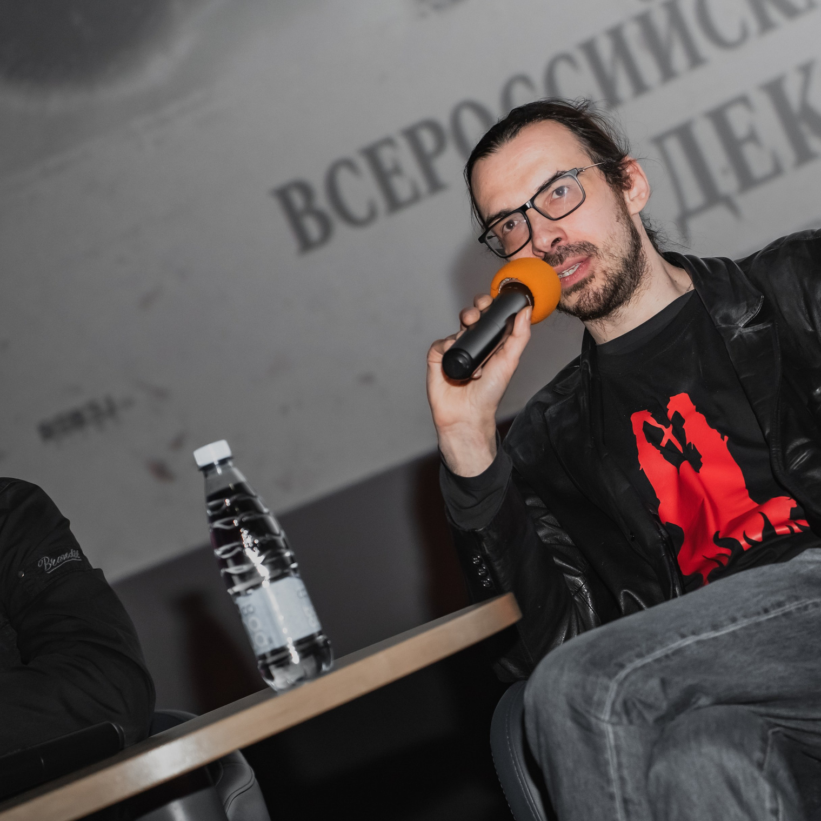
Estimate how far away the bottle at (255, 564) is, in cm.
249.0
